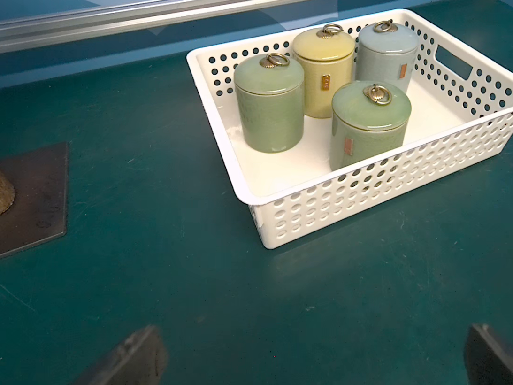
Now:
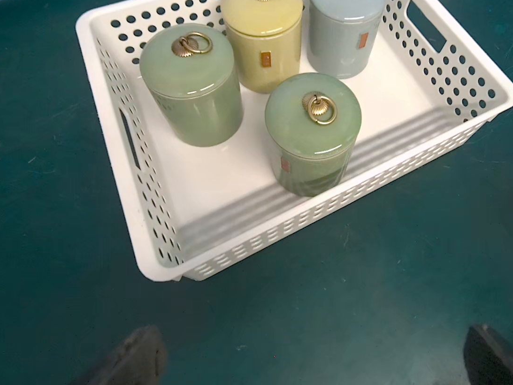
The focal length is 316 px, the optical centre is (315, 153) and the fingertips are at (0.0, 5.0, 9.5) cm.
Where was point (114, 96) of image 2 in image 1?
[213, 99]
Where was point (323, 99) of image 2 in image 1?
[380, 88]
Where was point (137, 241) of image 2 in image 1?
[233, 172]
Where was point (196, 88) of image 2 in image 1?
[276, 88]
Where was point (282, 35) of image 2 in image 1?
[339, 61]
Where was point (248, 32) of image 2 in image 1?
[314, 58]
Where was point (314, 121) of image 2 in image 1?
[374, 101]
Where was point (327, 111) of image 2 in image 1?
[384, 97]
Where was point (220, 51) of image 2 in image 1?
[294, 66]
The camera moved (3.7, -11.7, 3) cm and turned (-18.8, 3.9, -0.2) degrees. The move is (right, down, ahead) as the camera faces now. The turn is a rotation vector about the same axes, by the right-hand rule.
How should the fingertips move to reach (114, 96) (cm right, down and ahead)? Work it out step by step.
In image 1: (213, 99)
Lens distortion: small
With the camera's turn undone = (213, 99) rotated by (18.8, -3.9, 0.2) degrees = (174, -22)
Disparity in y = -22 - 96 = -118 px
Pixels from centre = -22 - 153 = -175 px
Depth = (focal length * move down - pixels from centre * move ahead) / disparity = (316 * (-11.7) - (-175) * 3) / (-118) = (-3697.2 - (-525)) / (-118) = -3172.2 / (-118) = 26.9 cm
Right of the camera ~ -17.1 cm
Down from the camera ~ -4.6 cm
From the fingertips = (right, down, depth) - fingertips = (-17.1, -4.6, 26.9) - (0.0, 5.0, 9.5) = (-17.1, -9.6, 17.4) cm
Is that point where the fingertips would close? no
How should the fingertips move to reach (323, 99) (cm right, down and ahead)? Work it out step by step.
In image 1: (380, 88)
Lens distortion: small
With the camera's turn undone = (380, 88) rotated by (18.8, -3.9, 0.2) degrees = (365, -31)
Disparity in y = -31 - 99 = -130 px
Pixels from centre = -31 - 153 = -184 px
Depth = (focal length * move down - pixels from centre * move ahead) / disparity = (316 * (-11.7) - (-184) * 3) / (-130) = (-3697.2 - (-552)) / (-130) = -3145.2 / (-130) = 24.2 cm
Right of the camera ~ 0.6 cm
Down from the camera ~ -3.9 cm
From the fingertips = (right, down, depth) - fingertips = (0.6, -3.9, 24.2) - (0.0, 5.0, 9.5) = (0.6, -8.9, 14.7) cm
Is that point where the fingertips would close? no
